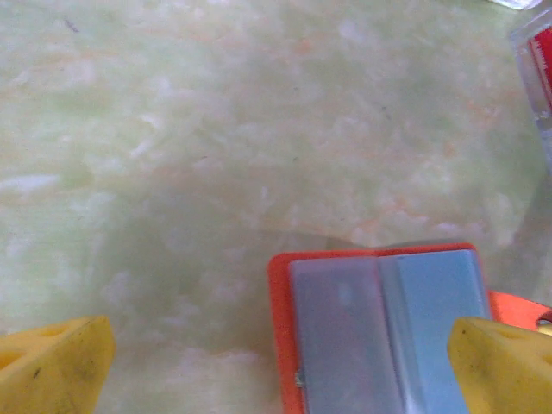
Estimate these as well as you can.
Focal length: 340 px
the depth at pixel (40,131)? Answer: 15.6cm.
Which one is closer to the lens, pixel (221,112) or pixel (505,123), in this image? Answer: The nearer one is pixel (221,112).
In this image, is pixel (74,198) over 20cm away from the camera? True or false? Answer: false
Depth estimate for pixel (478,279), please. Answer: About 19.9cm.
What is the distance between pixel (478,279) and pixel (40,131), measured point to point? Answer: 24.6cm or so.
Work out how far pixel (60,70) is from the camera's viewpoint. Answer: That's 16.7cm.
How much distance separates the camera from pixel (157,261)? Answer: Estimated at 15.7cm.
